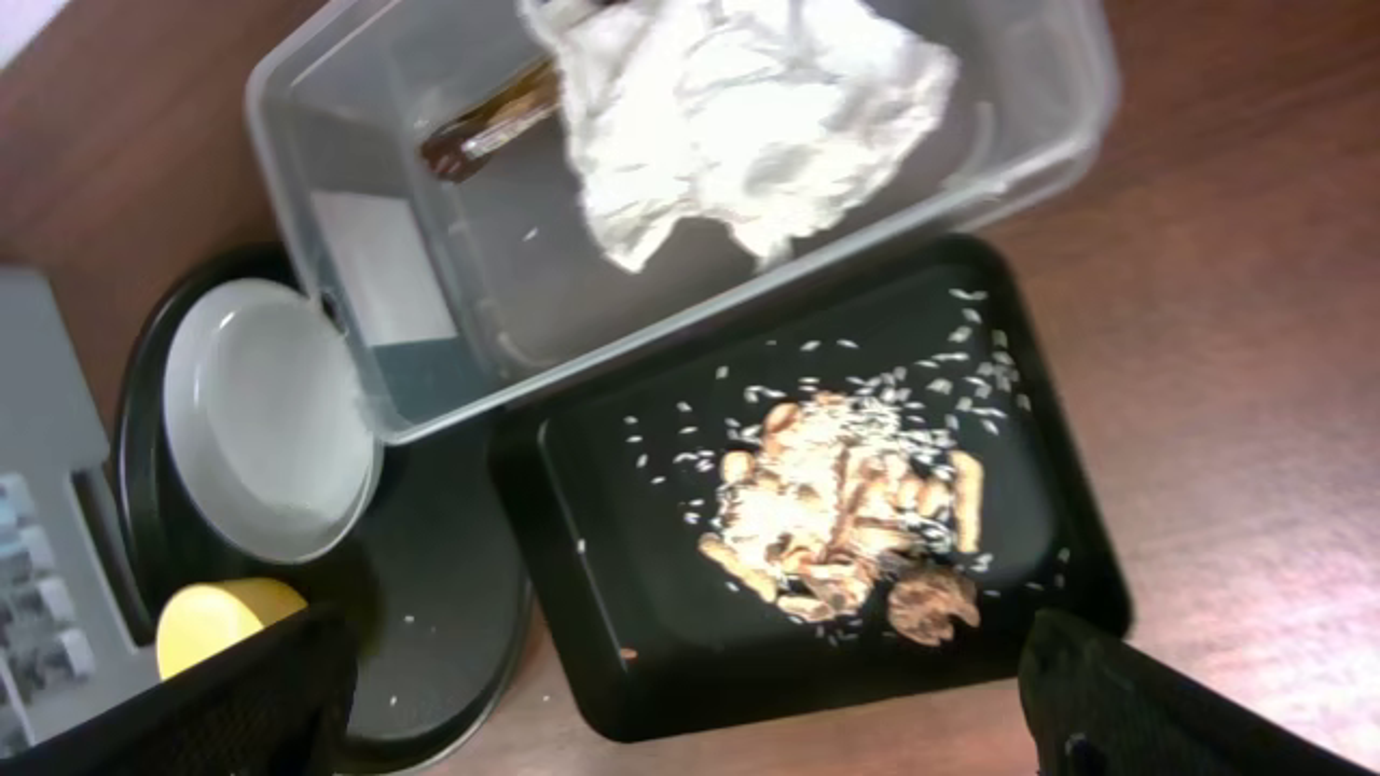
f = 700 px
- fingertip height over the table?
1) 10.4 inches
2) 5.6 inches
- 1
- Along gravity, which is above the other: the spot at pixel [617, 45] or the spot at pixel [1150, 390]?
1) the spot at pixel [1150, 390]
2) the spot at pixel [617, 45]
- 2
